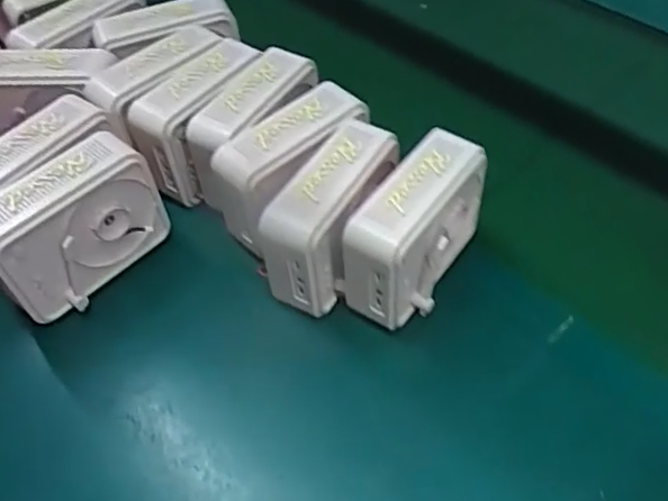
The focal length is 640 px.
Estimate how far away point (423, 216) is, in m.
0.436
